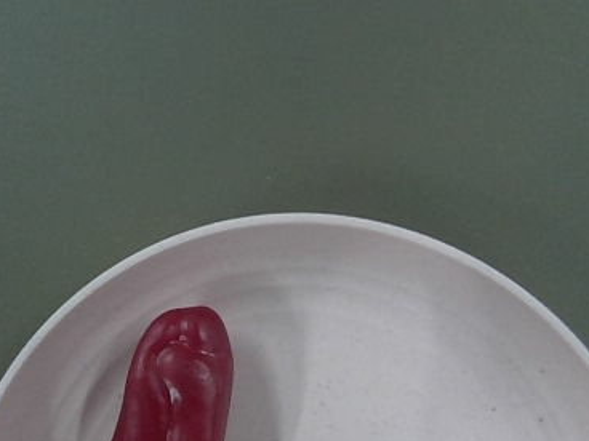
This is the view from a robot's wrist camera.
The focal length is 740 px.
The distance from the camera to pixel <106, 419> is 8.8 in.
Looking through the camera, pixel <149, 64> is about 9.8 in away.
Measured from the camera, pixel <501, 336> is 8.4 in away.
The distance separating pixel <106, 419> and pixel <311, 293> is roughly 2.9 in.
